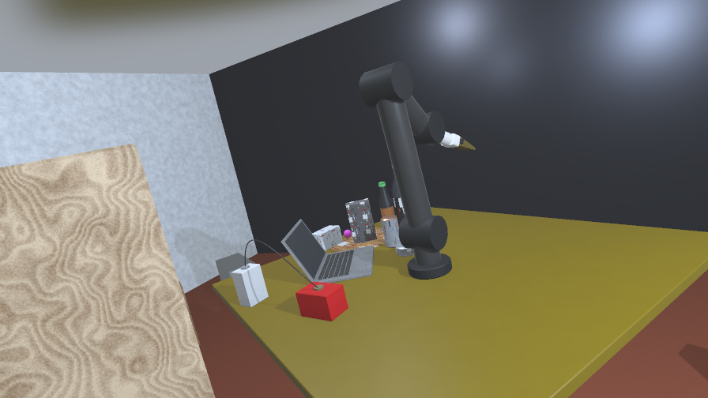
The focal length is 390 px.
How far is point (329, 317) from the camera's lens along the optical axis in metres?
1.077

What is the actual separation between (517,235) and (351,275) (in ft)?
2.029

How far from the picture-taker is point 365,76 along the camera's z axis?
1.127 meters

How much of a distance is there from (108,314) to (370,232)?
1327 mm

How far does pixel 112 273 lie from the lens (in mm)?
454

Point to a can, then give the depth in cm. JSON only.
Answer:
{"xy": [390, 230], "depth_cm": 156.1}

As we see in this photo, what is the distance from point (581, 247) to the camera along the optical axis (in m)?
1.199

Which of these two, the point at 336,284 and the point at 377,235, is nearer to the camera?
the point at 336,284

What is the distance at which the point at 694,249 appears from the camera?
103.9cm

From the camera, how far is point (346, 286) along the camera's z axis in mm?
1297

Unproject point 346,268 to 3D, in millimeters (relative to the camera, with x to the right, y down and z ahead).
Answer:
(-27, 252, 1415)

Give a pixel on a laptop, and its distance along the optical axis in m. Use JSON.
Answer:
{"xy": [324, 261], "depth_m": 1.551}

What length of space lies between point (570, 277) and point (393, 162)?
0.569 meters

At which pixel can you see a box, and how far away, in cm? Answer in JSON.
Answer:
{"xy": [329, 236], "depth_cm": 175.2}

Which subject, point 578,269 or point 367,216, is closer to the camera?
point 578,269

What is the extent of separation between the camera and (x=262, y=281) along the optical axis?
4.378 feet

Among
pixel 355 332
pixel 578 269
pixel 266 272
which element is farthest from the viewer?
pixel 266 272

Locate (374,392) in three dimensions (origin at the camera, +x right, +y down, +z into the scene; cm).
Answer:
(3.9, 37.4, 75.6)

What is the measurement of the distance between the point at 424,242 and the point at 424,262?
75 mm

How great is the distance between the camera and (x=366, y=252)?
1.554 m
